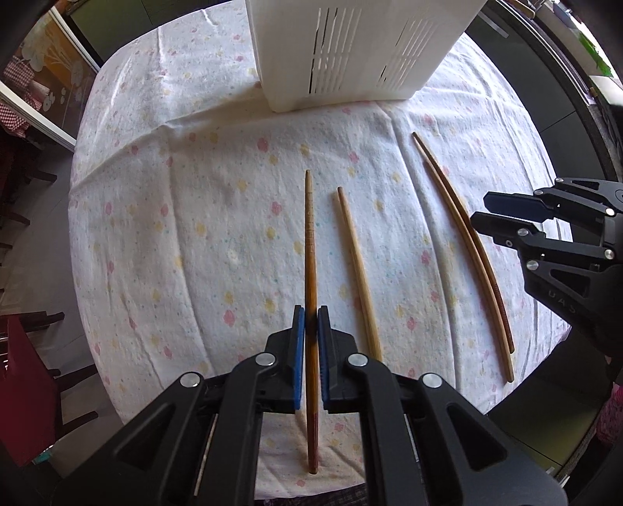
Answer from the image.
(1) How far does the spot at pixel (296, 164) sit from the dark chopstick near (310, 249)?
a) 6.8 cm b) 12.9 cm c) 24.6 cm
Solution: a) 6.8 cm
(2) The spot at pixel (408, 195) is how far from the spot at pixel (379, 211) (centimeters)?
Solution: 2.8 cm
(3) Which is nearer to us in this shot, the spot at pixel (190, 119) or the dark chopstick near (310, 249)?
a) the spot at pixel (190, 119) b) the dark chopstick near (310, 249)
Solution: b) the dark chopstick near (310, 249)
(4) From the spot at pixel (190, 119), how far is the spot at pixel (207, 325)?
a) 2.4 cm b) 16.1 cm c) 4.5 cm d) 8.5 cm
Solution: b) 16.1 cm
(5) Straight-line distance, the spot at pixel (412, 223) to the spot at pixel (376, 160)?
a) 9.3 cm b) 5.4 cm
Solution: b) 5.4 cm
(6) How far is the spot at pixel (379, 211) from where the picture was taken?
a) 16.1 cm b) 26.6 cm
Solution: a) 16.1 cm
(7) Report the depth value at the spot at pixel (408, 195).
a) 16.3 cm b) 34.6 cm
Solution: a) 16.3 cm
